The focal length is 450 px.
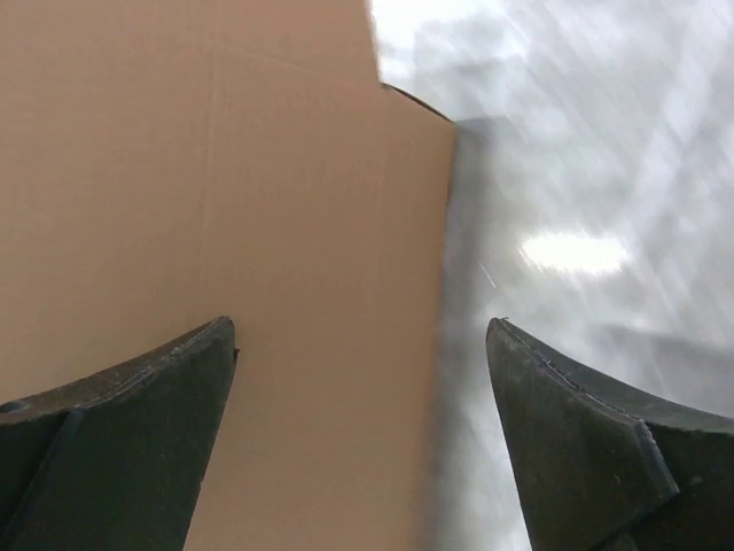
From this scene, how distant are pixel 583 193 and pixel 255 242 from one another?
13.7cm

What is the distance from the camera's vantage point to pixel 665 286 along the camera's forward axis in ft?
0.561

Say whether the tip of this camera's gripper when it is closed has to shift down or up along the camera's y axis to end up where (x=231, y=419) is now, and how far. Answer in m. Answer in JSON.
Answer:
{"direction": "down", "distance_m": 0.032}

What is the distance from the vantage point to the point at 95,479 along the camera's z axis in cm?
7.7

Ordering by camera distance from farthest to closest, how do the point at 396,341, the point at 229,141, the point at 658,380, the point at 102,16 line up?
the point at 396,341, the point at 658,380, the point at 229,141, the point at 102,16

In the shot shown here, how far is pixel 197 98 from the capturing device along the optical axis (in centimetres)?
13.9

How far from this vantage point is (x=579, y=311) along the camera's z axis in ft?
0.627

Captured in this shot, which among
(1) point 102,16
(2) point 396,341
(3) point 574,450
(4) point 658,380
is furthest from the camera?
(2) point 396,341

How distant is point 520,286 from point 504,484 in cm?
9.4

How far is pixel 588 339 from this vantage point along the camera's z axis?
188 mm

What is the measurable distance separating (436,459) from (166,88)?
0.675ft

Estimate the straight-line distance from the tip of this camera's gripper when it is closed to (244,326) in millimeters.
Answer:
41

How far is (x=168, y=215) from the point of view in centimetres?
13.5

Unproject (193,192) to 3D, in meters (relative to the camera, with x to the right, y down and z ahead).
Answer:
(-0.057, -0.025, 0.140)

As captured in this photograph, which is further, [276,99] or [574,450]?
[276,99]

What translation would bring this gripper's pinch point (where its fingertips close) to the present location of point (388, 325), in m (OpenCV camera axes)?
(0.011, 0.005, 0.057)

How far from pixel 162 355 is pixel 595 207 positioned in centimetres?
17.1

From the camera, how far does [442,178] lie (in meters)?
0.225

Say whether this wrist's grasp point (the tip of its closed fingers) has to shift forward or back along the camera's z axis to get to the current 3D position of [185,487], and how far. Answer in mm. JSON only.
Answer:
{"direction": "back", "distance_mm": 38}

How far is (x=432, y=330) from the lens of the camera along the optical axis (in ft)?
0.763

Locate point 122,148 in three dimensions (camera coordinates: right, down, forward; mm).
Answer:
(-71, -35, 126)

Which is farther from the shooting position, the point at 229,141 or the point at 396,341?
the point at 396,341

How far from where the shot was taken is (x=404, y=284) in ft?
0.695

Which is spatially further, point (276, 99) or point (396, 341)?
point (396, 341)

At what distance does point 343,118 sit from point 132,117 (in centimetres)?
7.7

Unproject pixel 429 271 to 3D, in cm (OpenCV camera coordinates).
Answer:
(2.7, -0.1, 22.6)

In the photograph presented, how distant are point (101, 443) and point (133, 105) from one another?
0.094 metres
